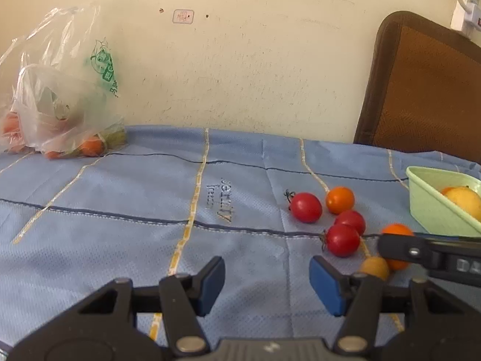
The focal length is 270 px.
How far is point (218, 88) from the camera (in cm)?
42.3
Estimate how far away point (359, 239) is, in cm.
21.9
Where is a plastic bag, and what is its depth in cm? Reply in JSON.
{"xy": [68, 46], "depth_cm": 28.9}
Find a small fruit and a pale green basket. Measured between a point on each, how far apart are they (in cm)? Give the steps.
Small fruit: at (353, 219), depth ≈ 24.1 cm
Pale green basket: at (433, 210), depth ≈ 26.7 cm
Difference in the image plane ≈ 10.5 cm
Depth difference = 26.7 - 24.1 = 2.6 cm
Total distance = sqrt(difference in the image plane^2 + depth difference^2) = sqrt(10.5^2 + 2.6^2) = 10.8 cm
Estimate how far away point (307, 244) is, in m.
0.234
